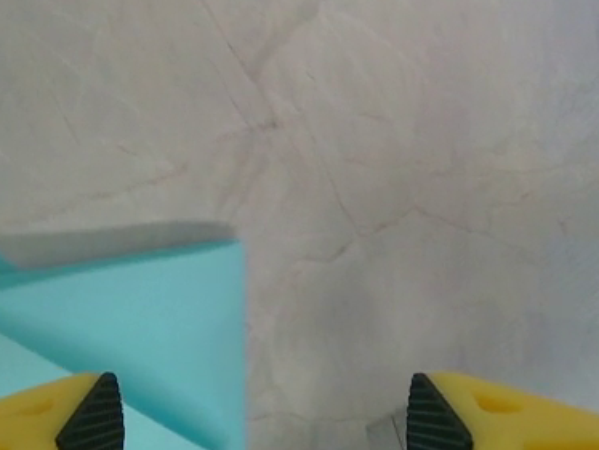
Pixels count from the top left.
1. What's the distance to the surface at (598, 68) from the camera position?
About 38.0 cm.
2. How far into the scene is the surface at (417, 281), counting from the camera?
Estimated at 25.9 cm.
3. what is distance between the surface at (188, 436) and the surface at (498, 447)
About 12.8 cm, straight-line.
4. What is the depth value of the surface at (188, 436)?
About 18.1 cm from the camera.
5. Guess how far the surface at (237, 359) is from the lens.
About 19.3 cm from the camera.
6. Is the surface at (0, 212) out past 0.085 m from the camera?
yep
